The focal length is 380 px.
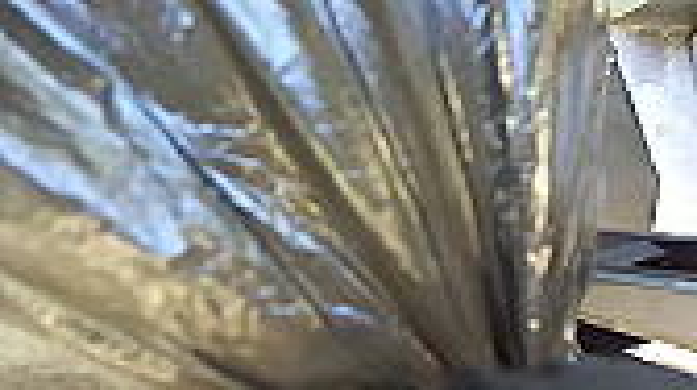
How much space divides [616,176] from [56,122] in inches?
25.96

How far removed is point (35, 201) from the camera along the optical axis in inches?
3.28

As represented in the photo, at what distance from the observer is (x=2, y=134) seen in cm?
7.3

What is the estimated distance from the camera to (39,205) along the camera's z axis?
8.4cm

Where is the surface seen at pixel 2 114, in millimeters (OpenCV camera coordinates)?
(-68, -16, 74)

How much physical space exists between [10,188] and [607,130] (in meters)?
0.663

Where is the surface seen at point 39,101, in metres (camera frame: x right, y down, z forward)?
(-0.068, -0.021, 0.082)

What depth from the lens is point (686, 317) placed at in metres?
0.201

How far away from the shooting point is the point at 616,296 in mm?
220

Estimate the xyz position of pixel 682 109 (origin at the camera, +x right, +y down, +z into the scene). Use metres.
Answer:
(0.974, -0.249, 1.096)

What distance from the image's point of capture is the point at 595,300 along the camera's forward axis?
0.221 meters

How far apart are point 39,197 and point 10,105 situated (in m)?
0.020

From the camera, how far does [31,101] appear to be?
0.267 ft

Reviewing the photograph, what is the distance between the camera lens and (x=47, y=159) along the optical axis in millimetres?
83

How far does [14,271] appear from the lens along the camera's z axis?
86mm
